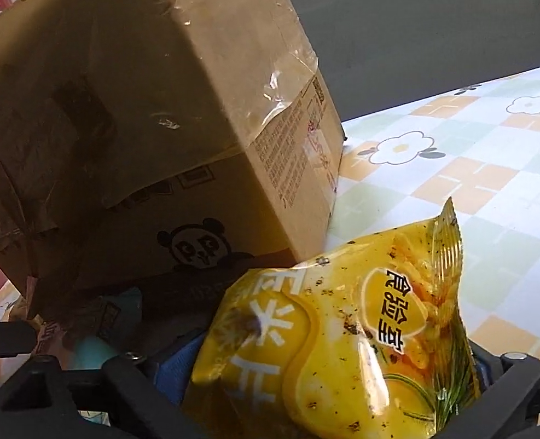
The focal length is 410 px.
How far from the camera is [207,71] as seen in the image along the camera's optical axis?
6.67 inches

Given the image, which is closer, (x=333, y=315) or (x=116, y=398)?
(x=116, y=398)

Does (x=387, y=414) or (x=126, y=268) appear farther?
(x=126, y=268)

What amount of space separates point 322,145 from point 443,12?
1.25m

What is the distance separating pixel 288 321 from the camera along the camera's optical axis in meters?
0.10

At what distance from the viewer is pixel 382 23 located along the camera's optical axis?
1267 millimetres

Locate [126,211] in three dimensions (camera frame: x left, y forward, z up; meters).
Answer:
(0.083, 0.226, 0.005)

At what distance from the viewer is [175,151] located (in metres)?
0.19

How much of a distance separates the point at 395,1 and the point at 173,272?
1.33m

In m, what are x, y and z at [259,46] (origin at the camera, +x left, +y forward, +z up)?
(0.008, 0.219, 0.099)

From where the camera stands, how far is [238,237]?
0.712 feet

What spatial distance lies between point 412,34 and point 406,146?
3.860 feet

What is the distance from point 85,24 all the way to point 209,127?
3.13 inches

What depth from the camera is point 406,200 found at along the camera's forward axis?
262mm

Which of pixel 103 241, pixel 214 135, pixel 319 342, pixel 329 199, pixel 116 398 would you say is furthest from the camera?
pixel 329 199

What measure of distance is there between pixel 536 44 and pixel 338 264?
1.57 meters

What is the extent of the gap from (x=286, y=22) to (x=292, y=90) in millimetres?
78

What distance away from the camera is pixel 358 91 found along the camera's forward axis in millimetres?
1431

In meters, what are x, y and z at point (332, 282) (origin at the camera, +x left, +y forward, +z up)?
(-0.017, 0.111, -0.017)

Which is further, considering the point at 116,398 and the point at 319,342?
the point at 319,342

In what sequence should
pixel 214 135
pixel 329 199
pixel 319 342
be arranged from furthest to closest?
pixel 329 199
pixel 214 135
pixel 319 342

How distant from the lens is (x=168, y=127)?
18.5 centimetres

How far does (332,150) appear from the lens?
1.084 feet
